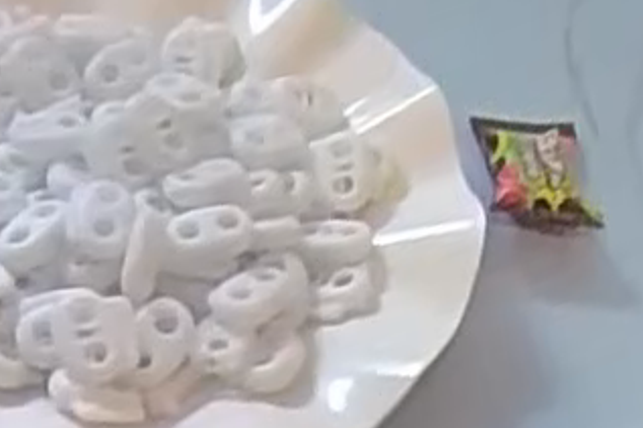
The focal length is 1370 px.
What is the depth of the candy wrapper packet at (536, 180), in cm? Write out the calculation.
Opposite edges: (471, 118), (600, 228)
Actual size ≈ 4.8 cm
Size in the image = sqrt((600 - 471)^2 + (228 - 118)^2) = 170 px
Depth = focal length * actual size / size in the image = 1370 * 4.8 / 170 = 38.7 cm
